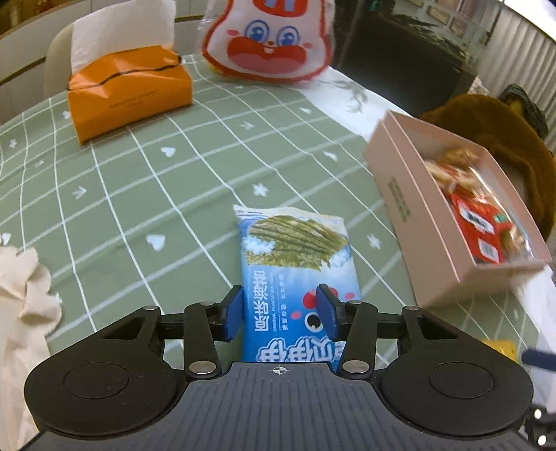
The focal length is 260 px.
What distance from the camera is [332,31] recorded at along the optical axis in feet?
1.096

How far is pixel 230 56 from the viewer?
32.0 centimetres

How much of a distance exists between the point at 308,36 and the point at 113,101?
0.960 feet

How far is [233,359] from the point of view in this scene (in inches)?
5.56

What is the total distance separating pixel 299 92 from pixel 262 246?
306mm

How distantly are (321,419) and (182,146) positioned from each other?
267 millimetres

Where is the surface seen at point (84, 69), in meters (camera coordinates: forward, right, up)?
(0.190, -0.220, 0.183)

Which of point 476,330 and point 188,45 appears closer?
point 476,330

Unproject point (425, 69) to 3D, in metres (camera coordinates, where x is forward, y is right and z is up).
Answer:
(1.411, 1.074, 1.173)

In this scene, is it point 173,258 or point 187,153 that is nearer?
point 173,258

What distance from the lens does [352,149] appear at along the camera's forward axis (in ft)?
0.989

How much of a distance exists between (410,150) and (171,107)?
0.278 metres

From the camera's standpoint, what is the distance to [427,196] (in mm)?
189

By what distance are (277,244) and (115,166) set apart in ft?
0.604

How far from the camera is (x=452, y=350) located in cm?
5.8

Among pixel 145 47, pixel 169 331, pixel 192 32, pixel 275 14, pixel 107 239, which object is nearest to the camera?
pixel 169 331

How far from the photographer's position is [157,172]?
8.80 inches

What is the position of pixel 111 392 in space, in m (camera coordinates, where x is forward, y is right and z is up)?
(0.043, -0.040, -0.039)

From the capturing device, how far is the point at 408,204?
0.698ft

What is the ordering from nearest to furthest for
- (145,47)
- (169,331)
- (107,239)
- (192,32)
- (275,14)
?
(169,331) < (107,239) < (145,47) < (275,14) < (192,32)

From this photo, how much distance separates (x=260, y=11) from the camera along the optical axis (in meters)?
0.272

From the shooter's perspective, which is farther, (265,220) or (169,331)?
(265,220)

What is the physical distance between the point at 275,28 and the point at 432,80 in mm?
1771
